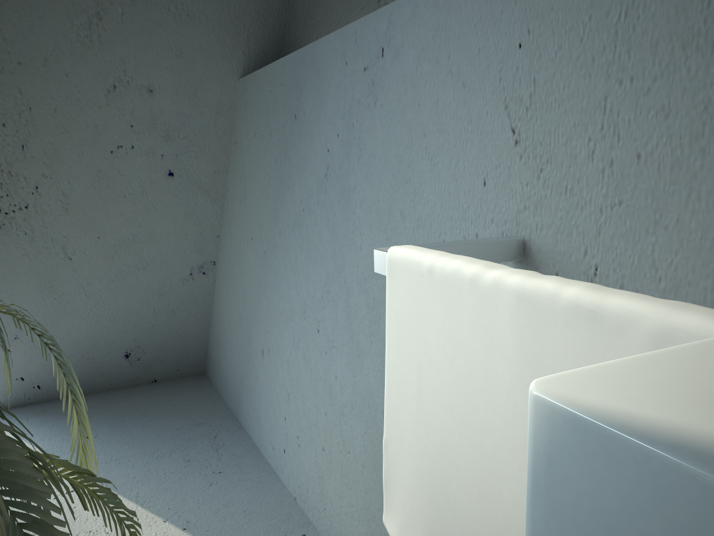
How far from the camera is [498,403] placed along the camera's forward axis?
21.1 inches

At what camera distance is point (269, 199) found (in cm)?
175

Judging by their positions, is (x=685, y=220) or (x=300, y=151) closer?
(x=685, y=220)

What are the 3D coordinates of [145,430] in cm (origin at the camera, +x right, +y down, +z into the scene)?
(-79, 61, 231)

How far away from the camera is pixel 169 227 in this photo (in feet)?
7.28

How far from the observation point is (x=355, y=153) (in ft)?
3.98

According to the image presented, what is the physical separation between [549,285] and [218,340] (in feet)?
7.34

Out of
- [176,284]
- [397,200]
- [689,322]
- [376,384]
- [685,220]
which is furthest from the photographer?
[176,284]

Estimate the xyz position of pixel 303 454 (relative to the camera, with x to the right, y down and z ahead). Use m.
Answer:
(-0.15, 0.51, 1.70)

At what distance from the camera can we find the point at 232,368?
238cm

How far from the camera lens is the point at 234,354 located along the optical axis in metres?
2.33

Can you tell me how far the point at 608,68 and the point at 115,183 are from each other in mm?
1716

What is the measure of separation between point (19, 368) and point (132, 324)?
46cm

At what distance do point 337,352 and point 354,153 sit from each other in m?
0.46

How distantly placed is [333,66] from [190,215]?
1116 mm

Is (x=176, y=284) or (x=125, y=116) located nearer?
(x=125, y=116)

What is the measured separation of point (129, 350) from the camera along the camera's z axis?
8.56ft

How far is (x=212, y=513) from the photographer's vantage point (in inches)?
68.8

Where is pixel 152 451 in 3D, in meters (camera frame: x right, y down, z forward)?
(-0.71, 0.63, 2.14)

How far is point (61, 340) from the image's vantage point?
2421 mm

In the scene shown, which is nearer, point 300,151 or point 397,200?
point 397,200

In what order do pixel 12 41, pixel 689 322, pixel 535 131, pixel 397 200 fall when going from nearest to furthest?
pixel 689 322 → pixel 535 131 → pixel 397 200 → pixel 12 41

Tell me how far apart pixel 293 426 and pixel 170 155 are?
0.95 metres
